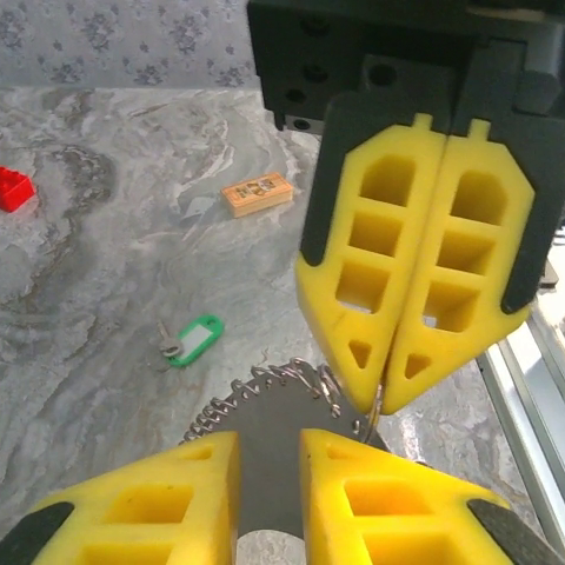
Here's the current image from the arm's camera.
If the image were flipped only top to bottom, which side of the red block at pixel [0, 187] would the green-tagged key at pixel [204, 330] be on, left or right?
right
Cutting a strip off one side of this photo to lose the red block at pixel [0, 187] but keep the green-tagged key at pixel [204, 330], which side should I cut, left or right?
left
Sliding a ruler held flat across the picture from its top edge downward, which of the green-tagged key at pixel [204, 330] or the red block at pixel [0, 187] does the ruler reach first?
the red block
